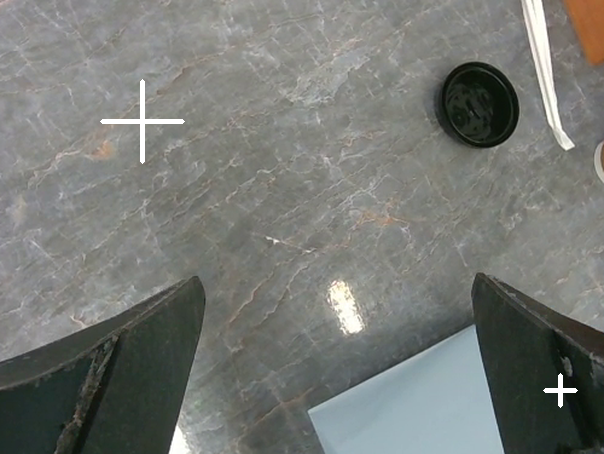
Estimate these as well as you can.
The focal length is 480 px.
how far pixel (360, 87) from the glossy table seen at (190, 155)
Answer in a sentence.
The distance separating pixel (360, 87) and the glossy table seen at (190, 155) is roughly 7.0 inches.
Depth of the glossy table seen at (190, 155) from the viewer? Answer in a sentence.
From the lens, the glossy table seen at (190, 155) is about 16.6 inches away.
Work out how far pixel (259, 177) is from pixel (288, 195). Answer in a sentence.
The 3D distance between pixel (259, 177) and pixel (288, 195) comes to 1.2 inches.
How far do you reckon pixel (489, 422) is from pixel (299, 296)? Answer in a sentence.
Pixel (489, 422) and pixel (299, 296) sit about 8.3 inches from each other.
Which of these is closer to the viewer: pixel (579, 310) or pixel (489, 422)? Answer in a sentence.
Of pixel (579, 310) and pixel (489, 422), the lower depth value goes to pixel (489, 422).
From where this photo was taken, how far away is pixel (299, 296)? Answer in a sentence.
Pixel (299, 296) sits 16.8 inches from the camera.
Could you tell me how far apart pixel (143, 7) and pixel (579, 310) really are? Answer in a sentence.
The distance from pixel (143, 7) to pixel (579, 310) is 20.9 inches.
